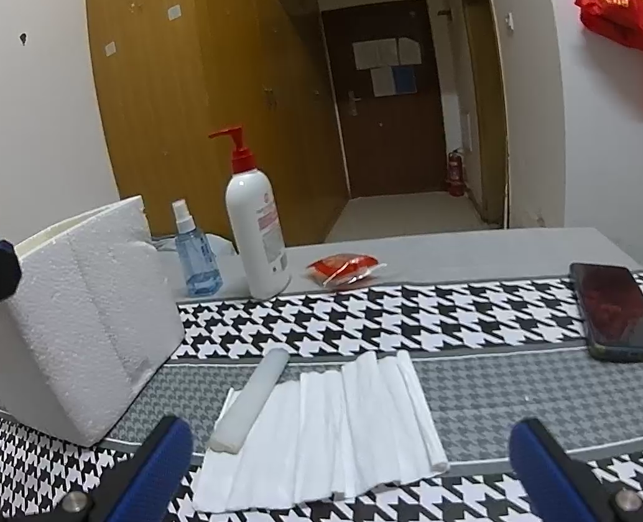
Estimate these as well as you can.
The distance from the camera to the small spray bottle @ [193, 260] comes out to 48.0 cm.
The camera sees point [583, 107] at a depth of 98.2 cm.
The distance from the camera to point [358, 277] comes out to 42.3 cm.
As for point [260, 393] and point [517, 123], the farther away is point [517, 123].
From the viewpoint of this photo, point [418, 153] is 370.4 cm away.
The camera sees point [471, 375] at a depth of 25.9 cm.
Seen from the camera, point [366, 399] lies at a depth of 24.9 cm.
